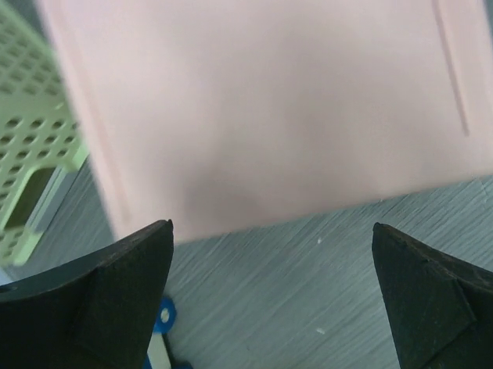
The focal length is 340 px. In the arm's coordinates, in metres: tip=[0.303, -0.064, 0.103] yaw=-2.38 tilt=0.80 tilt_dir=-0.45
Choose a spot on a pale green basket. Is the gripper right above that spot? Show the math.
Pale green basket: pixel (11, 134)
Where the gripper would land: (316, 199)
Error right in the picture ~ -0.196 m
Error up in the picture ~ 0.044 m
Picture right, in the arm's axes = (cos(yaw), sin(yaw)) = (cos(-2.38), sin(-2.38)) = (-0.724, -0.690)
Picture up, in the arm's axes = (-sin(yaw), cos(yaw)) = (0.690, -0.724)
Move = error right * picture right + error up * picture up = -0.196 * (-0.724, -0.690) + 0.044 * (0.690, -0.724) = (0.172, 0.103) m
New position = tip + move = (0.303, -0.064) + (0.172, 0.103) = (0.475, 0.039) m
Length of the move = sqrt(0.172**2 + 0.103**2) = 0.200 m
Lined up (within 0.02 m)? 0.200 >= 0.02, so no
